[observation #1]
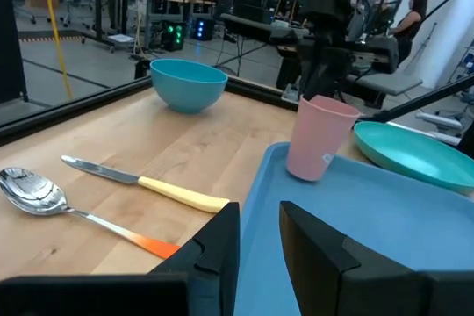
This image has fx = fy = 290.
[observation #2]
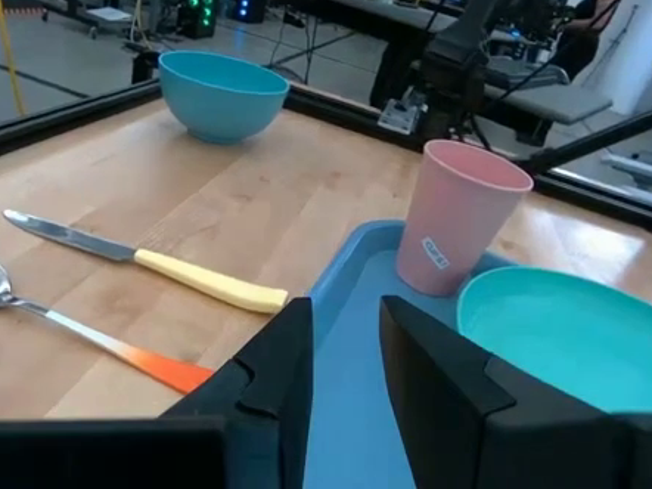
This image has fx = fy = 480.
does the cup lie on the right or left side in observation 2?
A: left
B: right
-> B
